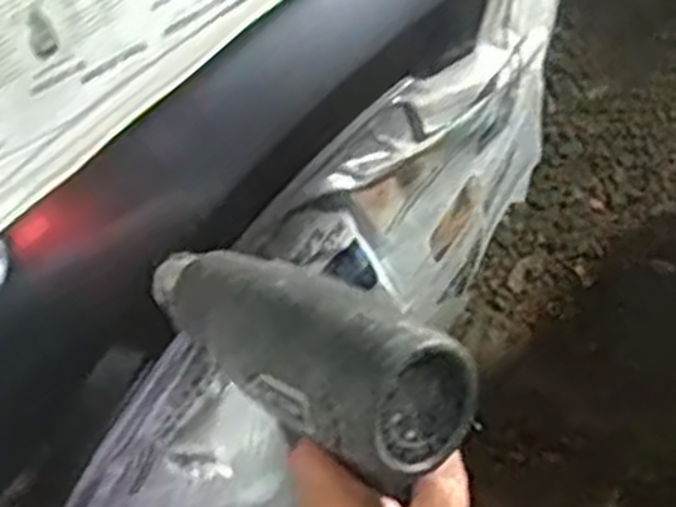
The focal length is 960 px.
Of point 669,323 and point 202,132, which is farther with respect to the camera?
point 669,323

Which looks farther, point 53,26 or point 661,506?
point 661,506

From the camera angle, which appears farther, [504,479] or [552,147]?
[552,147]

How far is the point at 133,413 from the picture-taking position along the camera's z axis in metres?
0.78

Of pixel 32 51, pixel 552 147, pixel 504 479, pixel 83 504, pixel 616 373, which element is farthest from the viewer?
pixel 552 147

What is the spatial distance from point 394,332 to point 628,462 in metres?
1.19

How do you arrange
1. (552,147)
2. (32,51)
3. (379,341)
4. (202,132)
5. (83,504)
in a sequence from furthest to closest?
(552,147)
(202,132)
(83,504)
(32,51)
(379,341)

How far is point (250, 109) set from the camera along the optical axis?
0.90 meters

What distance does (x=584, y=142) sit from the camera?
1.69 meters

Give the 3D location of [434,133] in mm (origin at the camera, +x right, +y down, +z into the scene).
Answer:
(85, -105, 842)

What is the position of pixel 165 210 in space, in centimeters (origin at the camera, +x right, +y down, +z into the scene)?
(-15.6, -3.9, 87.0)

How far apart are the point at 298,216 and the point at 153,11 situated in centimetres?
22.2

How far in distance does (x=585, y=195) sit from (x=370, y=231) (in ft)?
3.00

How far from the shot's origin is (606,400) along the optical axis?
5.008 ft

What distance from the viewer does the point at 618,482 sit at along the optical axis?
4.762 ft

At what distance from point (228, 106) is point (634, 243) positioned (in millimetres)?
861

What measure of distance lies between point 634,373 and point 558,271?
21.1 cm

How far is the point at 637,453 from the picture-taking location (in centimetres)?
149.1

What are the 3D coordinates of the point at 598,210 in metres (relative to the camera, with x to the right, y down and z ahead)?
(0.452, -0.075, 1.662)

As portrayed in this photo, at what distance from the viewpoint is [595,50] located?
5.968 feet

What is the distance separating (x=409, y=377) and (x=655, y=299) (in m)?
1.22

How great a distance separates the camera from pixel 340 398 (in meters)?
0.40

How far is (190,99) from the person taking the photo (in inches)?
34.21
